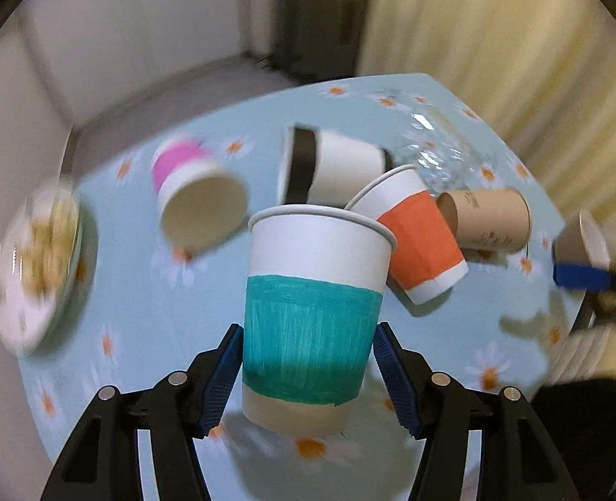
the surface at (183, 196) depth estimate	16.0 cm
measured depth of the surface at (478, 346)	19.2 cm
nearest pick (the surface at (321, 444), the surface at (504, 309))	the surface at (321, 444)
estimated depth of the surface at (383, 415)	16.7 cm
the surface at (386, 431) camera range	16.1 cm
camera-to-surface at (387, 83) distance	36.0 cm
